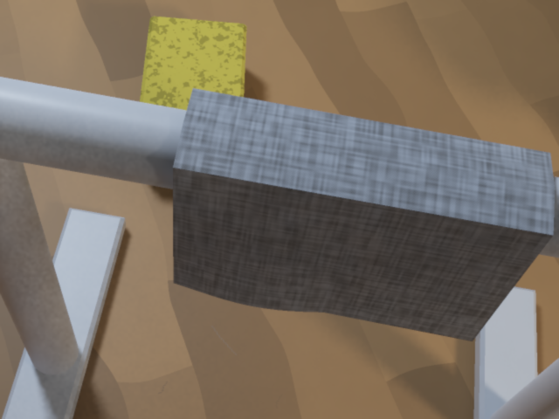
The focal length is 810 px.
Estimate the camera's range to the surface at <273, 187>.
21.1 centimetres.
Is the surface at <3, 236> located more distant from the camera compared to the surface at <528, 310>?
No.
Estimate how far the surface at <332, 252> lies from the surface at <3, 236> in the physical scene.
11.0 centimetres.
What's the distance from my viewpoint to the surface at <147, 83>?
44.5 centimetres.
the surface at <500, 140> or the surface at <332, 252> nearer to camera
The surface at <332, 252>.
